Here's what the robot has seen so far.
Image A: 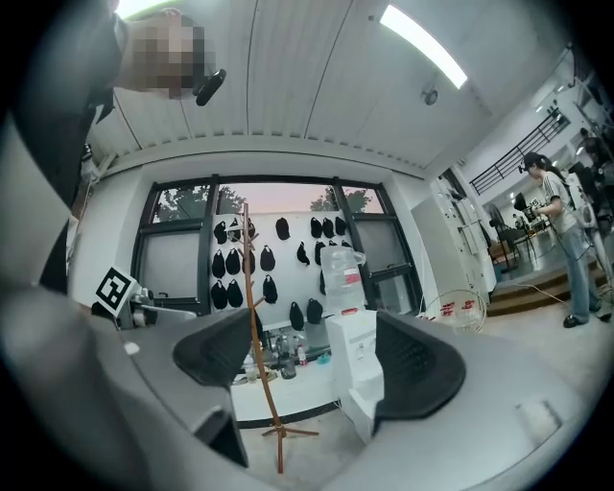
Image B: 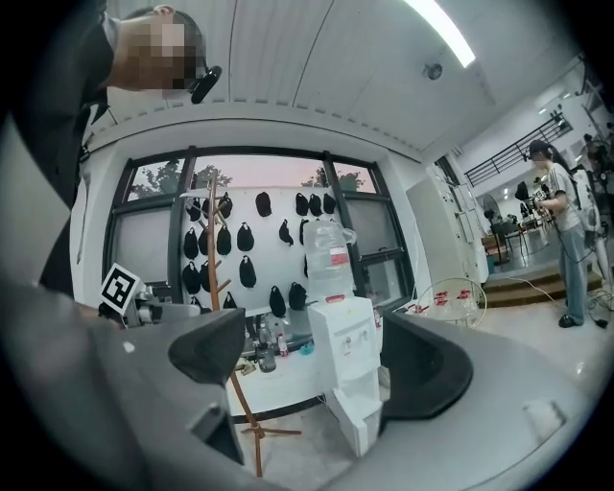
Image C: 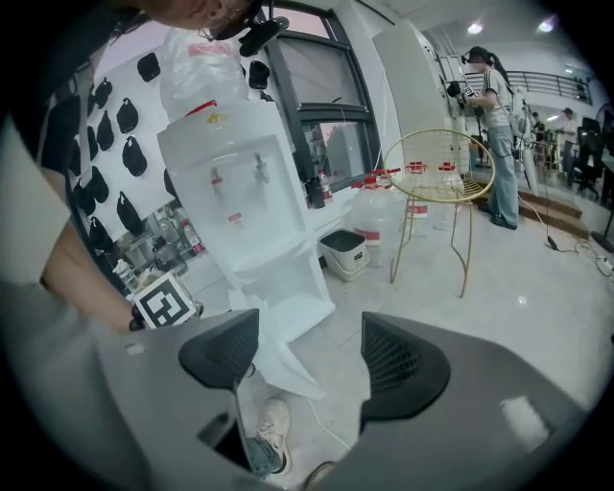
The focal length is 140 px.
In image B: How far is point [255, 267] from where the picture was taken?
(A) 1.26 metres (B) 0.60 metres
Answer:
(A)
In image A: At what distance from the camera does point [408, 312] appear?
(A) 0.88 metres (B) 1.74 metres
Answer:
(B)
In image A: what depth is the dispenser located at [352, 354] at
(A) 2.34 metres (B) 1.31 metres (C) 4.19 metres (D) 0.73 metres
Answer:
(D)
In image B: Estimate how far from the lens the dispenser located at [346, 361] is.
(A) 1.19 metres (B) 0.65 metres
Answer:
(B)
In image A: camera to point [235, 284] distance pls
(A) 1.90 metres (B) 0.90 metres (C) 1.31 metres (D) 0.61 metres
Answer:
(C)
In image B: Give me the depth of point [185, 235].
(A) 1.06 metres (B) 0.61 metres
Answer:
(A)
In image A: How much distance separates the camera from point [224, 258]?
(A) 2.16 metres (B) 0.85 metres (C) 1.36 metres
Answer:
(C)
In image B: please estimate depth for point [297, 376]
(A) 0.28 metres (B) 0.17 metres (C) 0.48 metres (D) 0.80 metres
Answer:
(D)
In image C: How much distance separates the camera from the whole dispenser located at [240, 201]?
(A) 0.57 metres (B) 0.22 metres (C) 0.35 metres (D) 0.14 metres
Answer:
(C)
